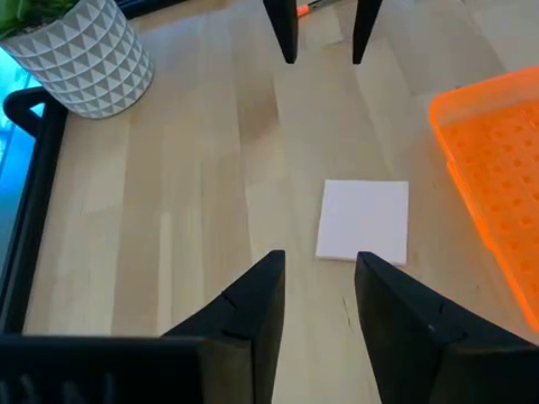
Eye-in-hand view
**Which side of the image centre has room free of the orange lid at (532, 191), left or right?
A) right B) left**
B)

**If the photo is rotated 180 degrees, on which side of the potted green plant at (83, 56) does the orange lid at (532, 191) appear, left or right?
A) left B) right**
A)

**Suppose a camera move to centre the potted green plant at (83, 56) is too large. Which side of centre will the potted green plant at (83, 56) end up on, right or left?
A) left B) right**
B)

